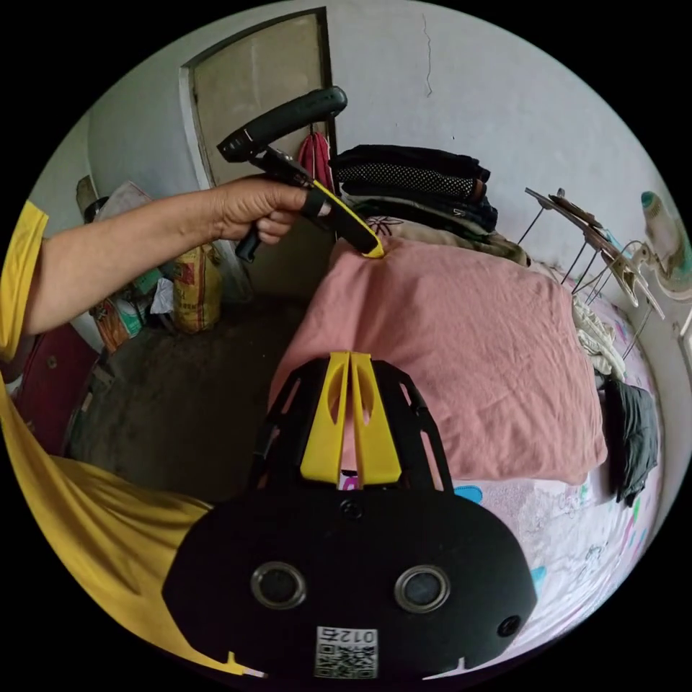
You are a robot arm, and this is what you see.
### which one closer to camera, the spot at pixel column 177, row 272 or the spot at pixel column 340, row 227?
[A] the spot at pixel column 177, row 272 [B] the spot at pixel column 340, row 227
[B] the spot at pixel column 340, row 227

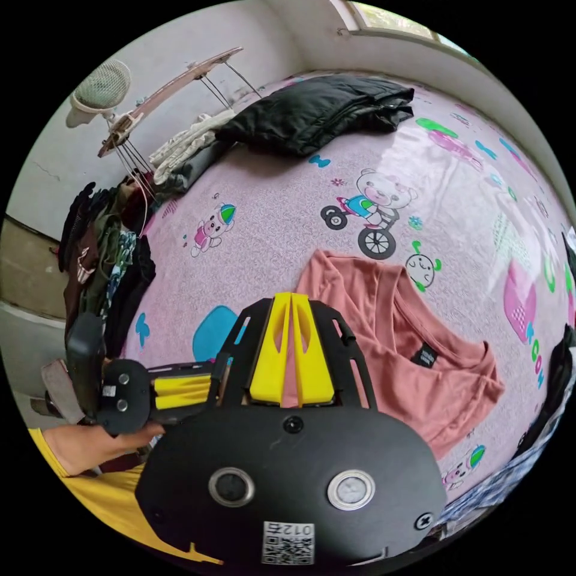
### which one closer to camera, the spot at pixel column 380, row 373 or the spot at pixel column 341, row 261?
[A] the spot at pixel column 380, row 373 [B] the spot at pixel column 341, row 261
[A] the spot at pixel column 380, row 373

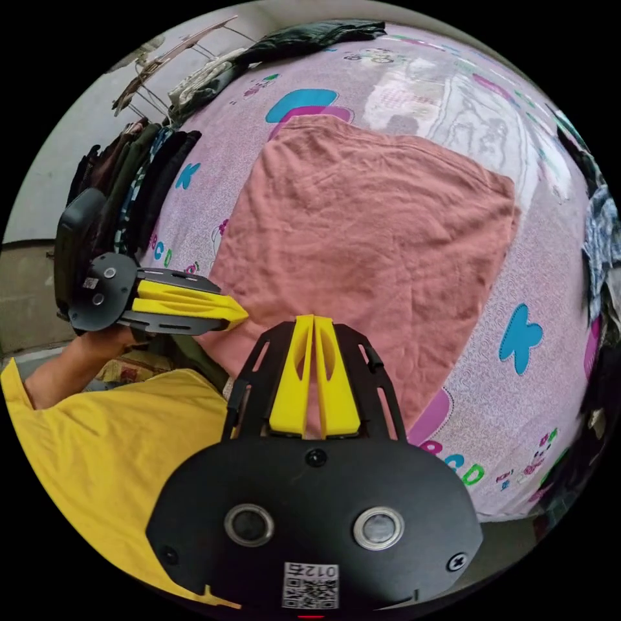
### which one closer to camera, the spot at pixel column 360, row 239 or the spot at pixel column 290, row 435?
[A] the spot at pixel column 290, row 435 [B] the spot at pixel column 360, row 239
[A] the spot at pixel column 290, row 435

